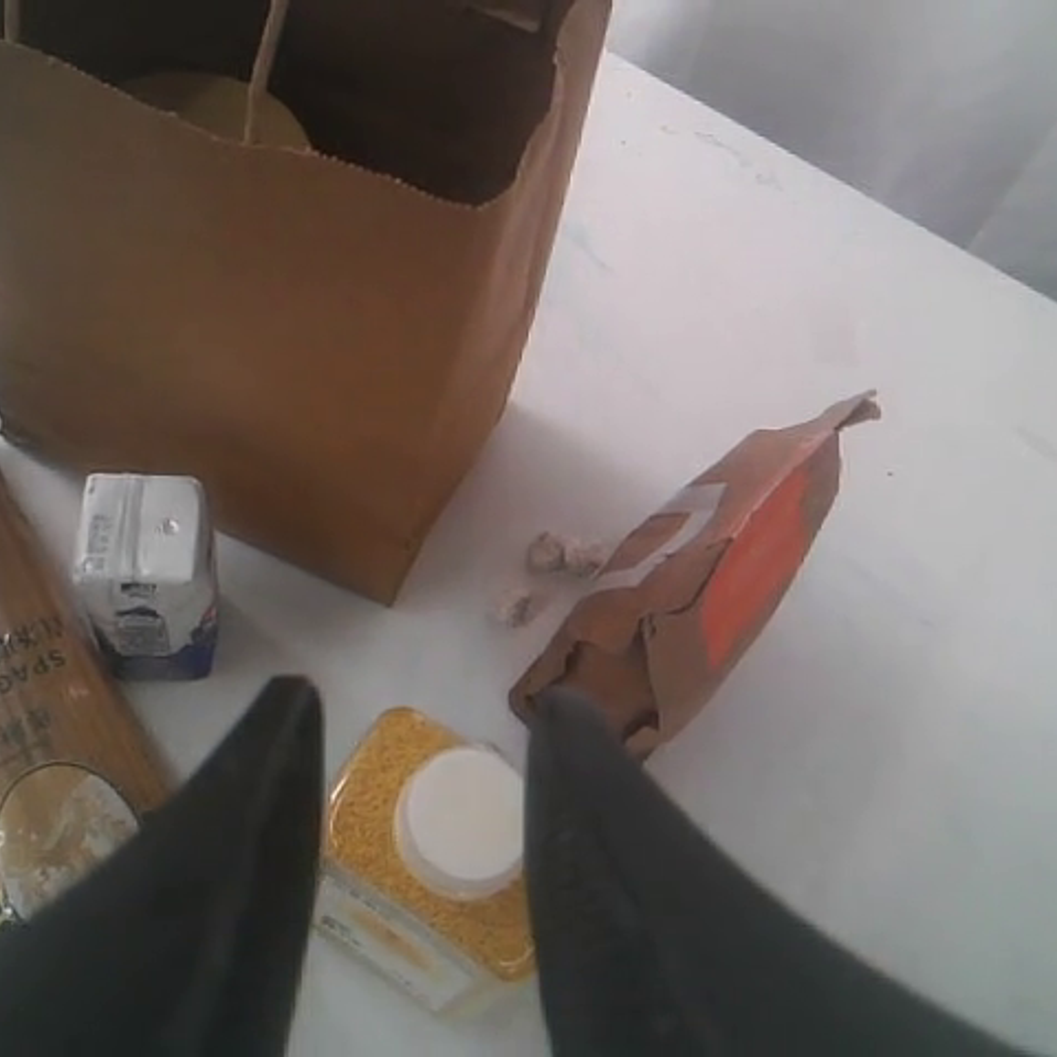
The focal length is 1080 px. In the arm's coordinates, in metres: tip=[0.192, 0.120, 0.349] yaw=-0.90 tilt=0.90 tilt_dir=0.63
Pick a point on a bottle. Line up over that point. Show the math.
Bottle: pixel (430, 853)
Spot straight below the gripper: (352, 1034)
Error right in the image ≈ 0.016 m
Error up in the image ≈ 0.031 m
Image right, in the arm's axes = (cos(yaw), sin(yaw)) = (cos(-0.90), sin(-0.90)) = (0.622, -0.783)
Image up, in the arm's axes = (-sin(yaw), cos(yaw)) = (0.783, 0.622)
Move = error right * image right + error up * image up = 0.016 * (0.622, -0.783) + 0.031 * (0.783, 0.622) = (0.034, 0.007) m
Target = tip + move = (0.192, 0.120) + (0.034, 0.007) = (0.226, 0.127) m
Distance to move = sqrt(0.034^2 + 0.007^2) = 0.035 m
Already lined up (within 0.02 m)? 0.035 >= 0.02, so no
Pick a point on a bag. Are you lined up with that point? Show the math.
Bag: pixel (212, 287)
Spot straight below the gripper: (352, 1034)
Error right in the image ≈ -0.055 m
Error up in the image ≈ 0.183 m
Image right, in the arm's axes = (cos(yaw), sin(yaw)) = (cos(-0.90), sin(-0.90)) = (0.622, -0.783)
Image up, in the arm's axes = (-sin(yaw), cos(yaw)) = (0.783, 0.622)
Move = error right * image right + error up * image up = -0.055 * (0.622, -0.783) + 0.183 * (0.783, 0.622) = (0.109, 0.157) m
Target = tip + move = (0.192, 0.120) + (0.109, 0.157) = (0.301, 0.277) m
Distance to move = sqrt(0.109^2 + 0.157^2) = 0.191 m
Lined up (within 0.02 m)? 0.191 >= 0.02, so no
